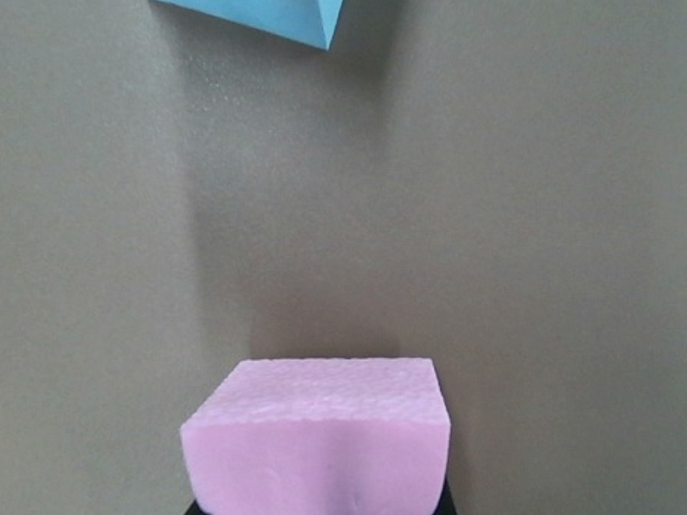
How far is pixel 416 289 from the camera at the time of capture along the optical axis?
18.5 centimetres

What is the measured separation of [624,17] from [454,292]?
3.88 inches

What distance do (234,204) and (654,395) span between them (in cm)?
15.1

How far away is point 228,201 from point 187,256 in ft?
0.072

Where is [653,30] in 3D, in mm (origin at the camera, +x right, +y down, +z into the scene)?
(94, -69, 175)

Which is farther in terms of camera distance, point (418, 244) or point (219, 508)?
point (418, 244)

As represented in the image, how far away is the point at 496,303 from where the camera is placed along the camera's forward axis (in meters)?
0.185

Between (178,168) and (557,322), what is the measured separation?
5.12 inches

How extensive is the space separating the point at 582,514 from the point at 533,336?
6.6cm

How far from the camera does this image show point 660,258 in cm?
18.1

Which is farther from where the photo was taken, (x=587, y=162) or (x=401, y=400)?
(x=587, y=162)

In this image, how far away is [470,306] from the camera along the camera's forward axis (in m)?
0.185

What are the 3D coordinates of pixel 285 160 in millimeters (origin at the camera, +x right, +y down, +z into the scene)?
(-18, -30, 182)

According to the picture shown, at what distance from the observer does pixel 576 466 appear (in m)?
0.189

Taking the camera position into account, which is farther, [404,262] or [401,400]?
[404,262]

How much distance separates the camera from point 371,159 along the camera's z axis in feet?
0.594

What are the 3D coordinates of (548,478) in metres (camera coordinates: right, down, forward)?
(0.069, 0.075, 0.190)

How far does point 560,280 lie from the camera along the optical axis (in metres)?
0.183

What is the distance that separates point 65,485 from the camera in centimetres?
19.5

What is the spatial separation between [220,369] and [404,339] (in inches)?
2.40

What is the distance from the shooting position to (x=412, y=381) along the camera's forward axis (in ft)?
0.505
